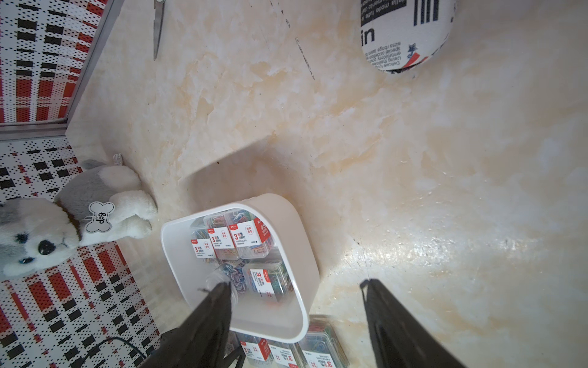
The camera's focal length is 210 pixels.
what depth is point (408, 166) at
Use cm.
18.9 cm
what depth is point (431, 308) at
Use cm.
21.3 cm
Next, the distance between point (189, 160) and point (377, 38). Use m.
0.315 m
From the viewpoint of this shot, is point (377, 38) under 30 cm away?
Yes
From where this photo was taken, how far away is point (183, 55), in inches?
11.4 in
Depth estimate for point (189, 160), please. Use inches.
13.6 in
